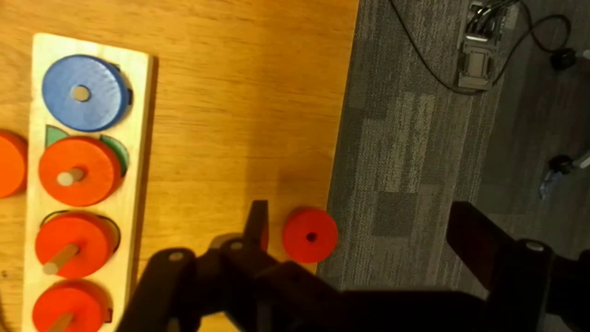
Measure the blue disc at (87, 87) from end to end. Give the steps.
True span ≈ 3.8 cm
Edge pixels: (68, 127), (101, 59)
Span in the image = √((101 − 68)² + (127 − 59)²) = 76 px
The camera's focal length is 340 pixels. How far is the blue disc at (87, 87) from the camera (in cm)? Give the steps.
Depth = focal length × true span / span in the image = 340 × 3.8 / 76 = 17.0 cm
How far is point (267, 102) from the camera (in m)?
0.203
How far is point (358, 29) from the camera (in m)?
1.069
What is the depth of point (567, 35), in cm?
120.1
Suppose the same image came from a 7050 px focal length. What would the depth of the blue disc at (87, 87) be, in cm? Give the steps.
Depth = focal length × true span / span in the image = 7050 × 3.8 / 76 = 352.5 cm
